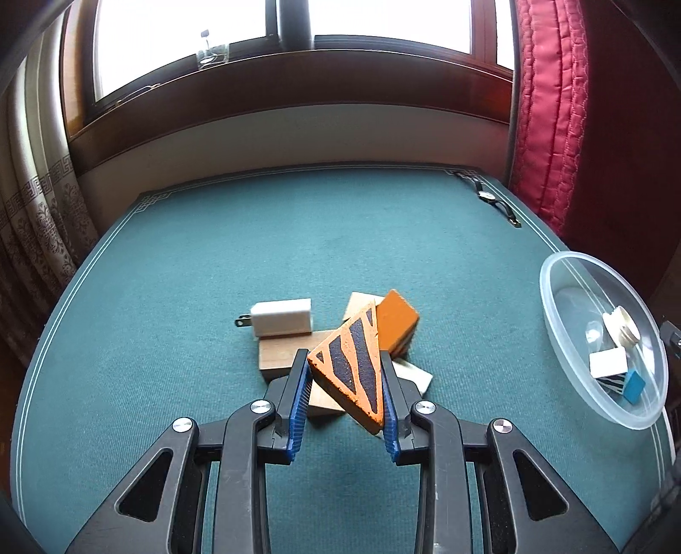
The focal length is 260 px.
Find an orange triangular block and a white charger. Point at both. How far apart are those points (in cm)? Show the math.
Orange triangular block: pixel (346, 362), depth ≈ 10.2 cm
White charger: pixel (277, 318), depth ≈ 17.8 cm
Difference across the image ≈ 4.7 cm
Depth difference = 17.8 − 10.2 = 7.6 cm
Total distance = √(difference across the image² + depth difference²) = √(4.7² + 7.6²) = 8.9 cm
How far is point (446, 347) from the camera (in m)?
0.189
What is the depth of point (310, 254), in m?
0.271
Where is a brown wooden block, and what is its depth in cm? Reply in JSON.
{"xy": [396, 316], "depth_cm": 17.3}
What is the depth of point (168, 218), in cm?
34.6
